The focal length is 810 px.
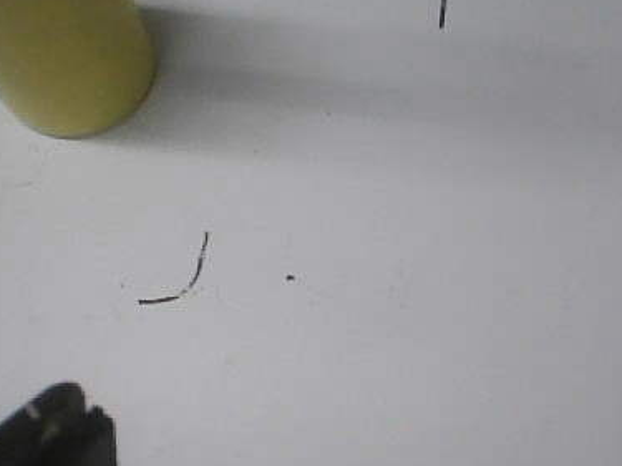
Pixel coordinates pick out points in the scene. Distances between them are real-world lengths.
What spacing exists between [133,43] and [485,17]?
150 millimetres

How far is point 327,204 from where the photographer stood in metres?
0.322

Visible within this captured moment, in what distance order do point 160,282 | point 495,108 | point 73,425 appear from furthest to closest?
1. point 495,108
2. point 160,282
3. point 73,425

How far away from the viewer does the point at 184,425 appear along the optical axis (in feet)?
0.964

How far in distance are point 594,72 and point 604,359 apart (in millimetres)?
123

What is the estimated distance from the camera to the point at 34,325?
30.7 cm

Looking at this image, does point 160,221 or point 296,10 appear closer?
point 160,221

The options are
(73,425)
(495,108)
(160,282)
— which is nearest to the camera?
(73,425)

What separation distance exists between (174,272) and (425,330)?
0.097 m

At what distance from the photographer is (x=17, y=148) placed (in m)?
0.331

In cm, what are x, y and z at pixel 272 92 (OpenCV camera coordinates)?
(-1.6, -5.9, 33.9)

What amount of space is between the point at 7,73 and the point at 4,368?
10.4cm

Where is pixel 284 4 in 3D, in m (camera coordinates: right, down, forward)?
(-0.011, -0.099, 0.354)

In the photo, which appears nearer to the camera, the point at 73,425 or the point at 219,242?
the point at 73,425

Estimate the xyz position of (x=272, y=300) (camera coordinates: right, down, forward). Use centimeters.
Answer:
(-1.4, 2.6, 30.9)

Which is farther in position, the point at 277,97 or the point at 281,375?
the point at 277,97

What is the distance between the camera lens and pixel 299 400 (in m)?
0.296

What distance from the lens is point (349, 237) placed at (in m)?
0.317

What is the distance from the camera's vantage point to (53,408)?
10.4cm

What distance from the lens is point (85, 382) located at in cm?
30.0

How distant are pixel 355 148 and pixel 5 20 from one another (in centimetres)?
13.8

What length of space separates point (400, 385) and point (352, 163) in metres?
0.091

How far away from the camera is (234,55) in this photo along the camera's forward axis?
0.346 meters
